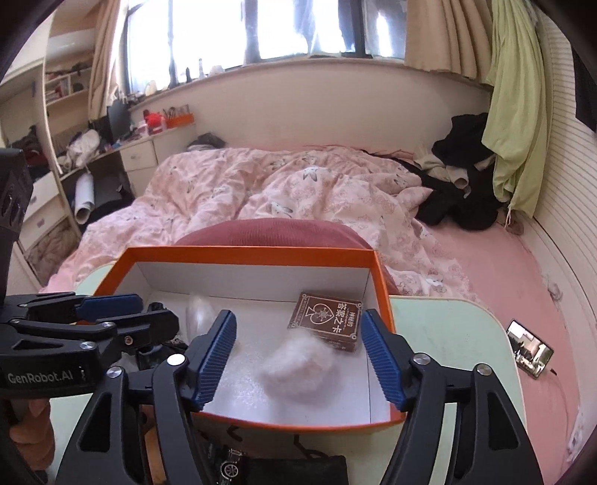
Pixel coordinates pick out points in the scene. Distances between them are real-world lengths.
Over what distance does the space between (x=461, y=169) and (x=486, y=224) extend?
33.3 centimetres

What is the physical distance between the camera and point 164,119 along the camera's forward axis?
1.06m

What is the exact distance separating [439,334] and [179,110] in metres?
1.75

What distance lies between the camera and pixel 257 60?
1.00 meters

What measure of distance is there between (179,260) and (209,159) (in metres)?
0.78

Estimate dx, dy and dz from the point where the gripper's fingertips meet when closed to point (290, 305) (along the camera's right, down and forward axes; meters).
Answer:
(-0.009, 0.011, 0.081)

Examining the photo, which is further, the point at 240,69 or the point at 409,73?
the point at 240,69

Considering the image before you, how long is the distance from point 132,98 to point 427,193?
221.6 cm

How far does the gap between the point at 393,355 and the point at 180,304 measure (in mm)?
212

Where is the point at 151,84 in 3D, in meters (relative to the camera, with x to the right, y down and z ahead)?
(-1.155, -1.336, 1.152)

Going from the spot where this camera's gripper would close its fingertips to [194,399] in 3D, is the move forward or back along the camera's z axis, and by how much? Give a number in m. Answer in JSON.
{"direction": "back", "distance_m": 0.068}

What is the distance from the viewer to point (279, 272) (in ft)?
0.64

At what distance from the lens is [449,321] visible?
186mm

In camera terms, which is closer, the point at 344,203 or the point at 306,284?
the point at 306,284

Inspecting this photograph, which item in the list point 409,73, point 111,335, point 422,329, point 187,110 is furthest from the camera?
point 187,110

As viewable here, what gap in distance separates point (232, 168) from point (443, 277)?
75.8cm

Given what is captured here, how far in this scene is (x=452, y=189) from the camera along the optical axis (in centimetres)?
74.8

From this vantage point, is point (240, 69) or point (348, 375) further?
point (240, 69)

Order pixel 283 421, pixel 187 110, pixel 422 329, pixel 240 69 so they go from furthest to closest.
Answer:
pixel 187 110
pixel 240 69
pixel 422 329
pixel 283 421

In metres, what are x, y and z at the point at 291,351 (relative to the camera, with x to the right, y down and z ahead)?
(-0.005, 0.070, 0.156)

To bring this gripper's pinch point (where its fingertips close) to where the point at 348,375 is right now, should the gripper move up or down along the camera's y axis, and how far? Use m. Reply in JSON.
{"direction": "down", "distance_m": 0.057}

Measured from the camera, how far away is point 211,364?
0.260 ft

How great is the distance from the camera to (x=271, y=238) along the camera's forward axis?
0.28 metres

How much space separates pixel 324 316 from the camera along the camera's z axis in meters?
0.18

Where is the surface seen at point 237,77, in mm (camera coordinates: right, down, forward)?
(-362, -1044, 1031)

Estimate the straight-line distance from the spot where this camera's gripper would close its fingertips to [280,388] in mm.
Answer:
70

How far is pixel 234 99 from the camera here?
3.676 feet
